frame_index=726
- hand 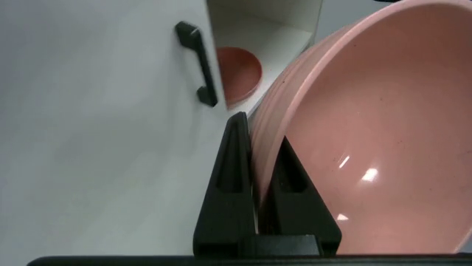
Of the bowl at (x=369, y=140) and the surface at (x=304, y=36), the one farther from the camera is the surface at (x=304, y=36).
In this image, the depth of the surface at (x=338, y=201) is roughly 0.165 m.
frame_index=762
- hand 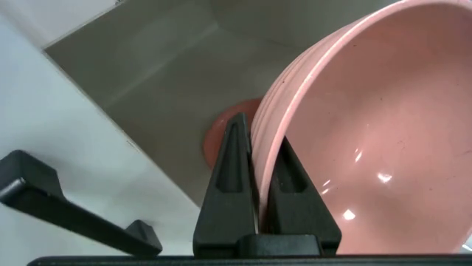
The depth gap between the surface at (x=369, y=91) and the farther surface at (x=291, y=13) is 0.300 m.
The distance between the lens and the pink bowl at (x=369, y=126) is 0.161 m.
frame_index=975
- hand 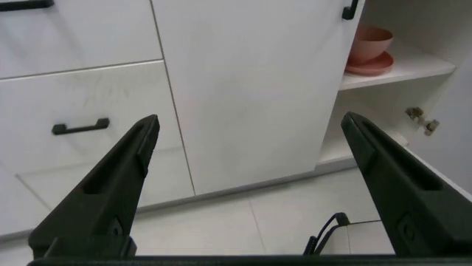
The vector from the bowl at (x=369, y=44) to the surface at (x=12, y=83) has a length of 0.754 m.
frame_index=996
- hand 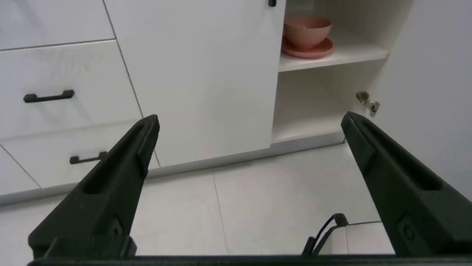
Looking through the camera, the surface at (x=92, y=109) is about 0.603 m away.
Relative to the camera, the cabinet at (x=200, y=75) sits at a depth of 0.614 m.
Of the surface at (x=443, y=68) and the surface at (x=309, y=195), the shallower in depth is the surface at (x=443, y=68).
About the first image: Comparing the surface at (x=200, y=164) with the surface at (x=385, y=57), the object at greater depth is the surface at (x=200, y=164).
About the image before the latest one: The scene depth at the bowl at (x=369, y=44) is 0.607 m.
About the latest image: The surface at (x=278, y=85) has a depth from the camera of 1.058 m.
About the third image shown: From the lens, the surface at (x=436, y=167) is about 0.762 m away.
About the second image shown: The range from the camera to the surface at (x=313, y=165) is 0.162 m.
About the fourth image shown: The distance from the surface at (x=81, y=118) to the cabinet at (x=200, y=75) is 0.325 m.
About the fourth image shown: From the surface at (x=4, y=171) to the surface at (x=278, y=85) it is 0.980 m.
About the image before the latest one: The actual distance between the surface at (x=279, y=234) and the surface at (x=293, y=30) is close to 0.559 m.
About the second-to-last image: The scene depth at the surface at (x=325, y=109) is 0.608 m.
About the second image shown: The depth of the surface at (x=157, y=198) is 0.174 m.
